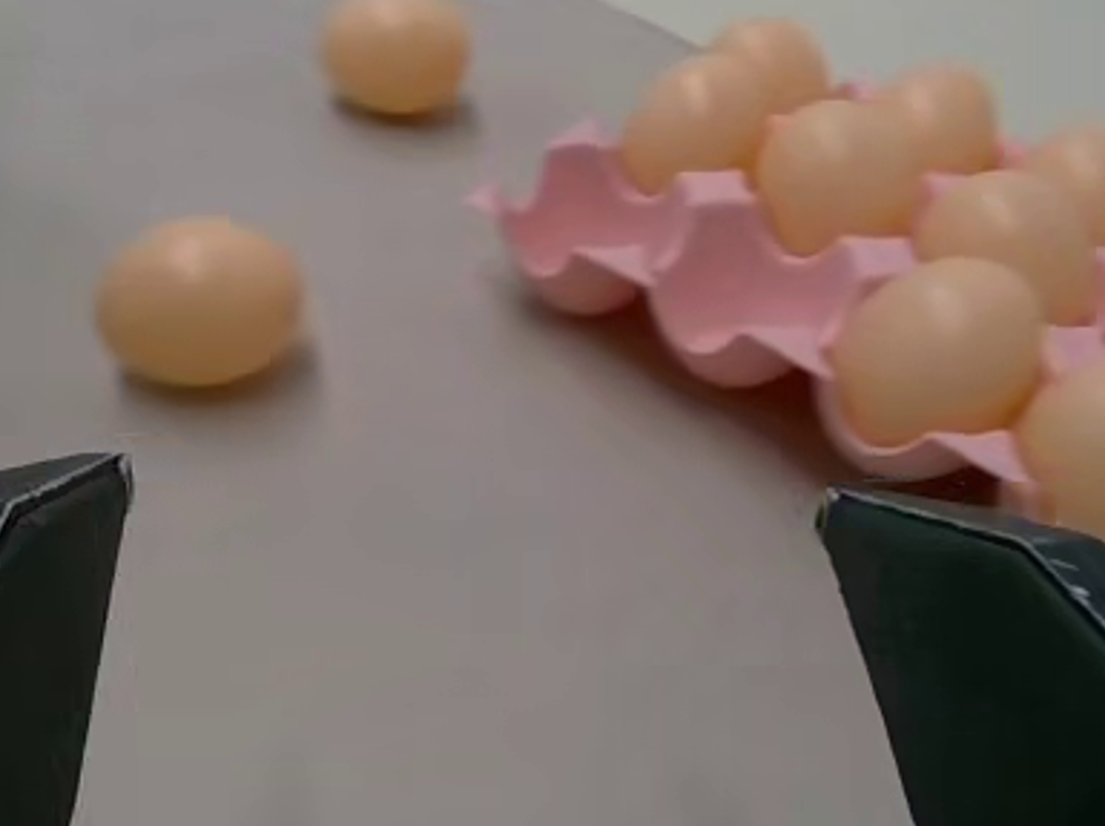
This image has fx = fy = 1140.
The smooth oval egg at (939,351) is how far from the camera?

roughly 23.2 cm

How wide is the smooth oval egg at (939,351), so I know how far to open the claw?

roughly 4.2 cm

